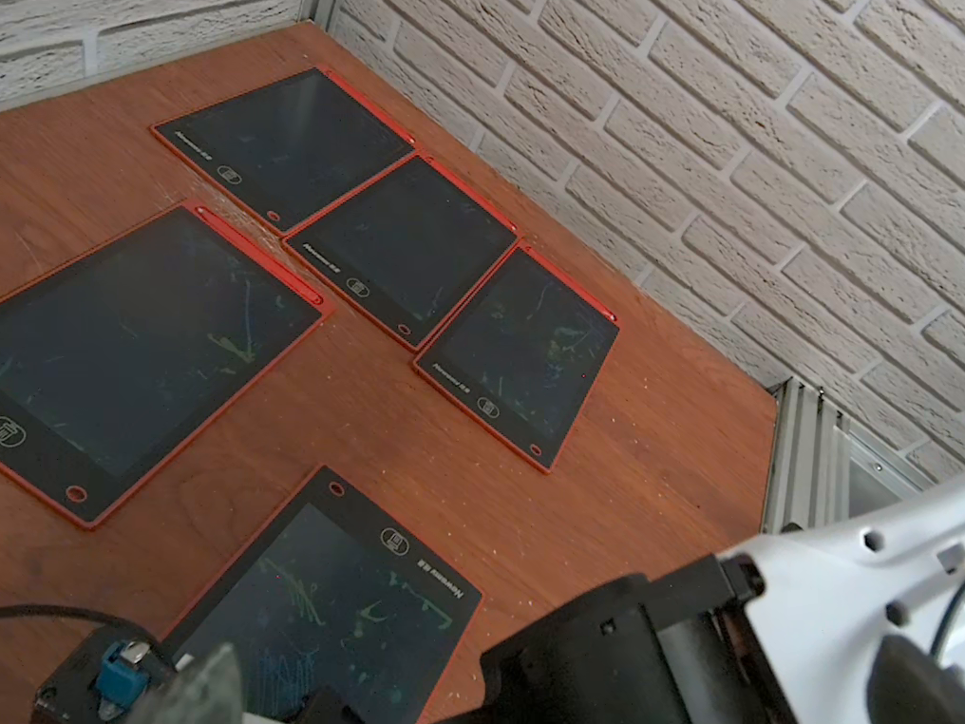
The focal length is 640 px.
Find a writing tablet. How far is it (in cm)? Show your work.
Location: (84, 375)
Edge pixels: (46, 274), (193, 436)
Size in pixels = √((193 - 46)² + (436 - 274)²) = 219 px
Physical size ≈ 14.5 cm
Depth = focal length × physical size / size in pixels = 640 × 14.5 / 219 = 42.4 cm
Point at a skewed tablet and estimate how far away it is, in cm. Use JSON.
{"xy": [293, 142], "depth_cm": 60.8}
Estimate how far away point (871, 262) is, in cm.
66.5
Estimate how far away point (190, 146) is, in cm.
54.7
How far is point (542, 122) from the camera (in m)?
0.725
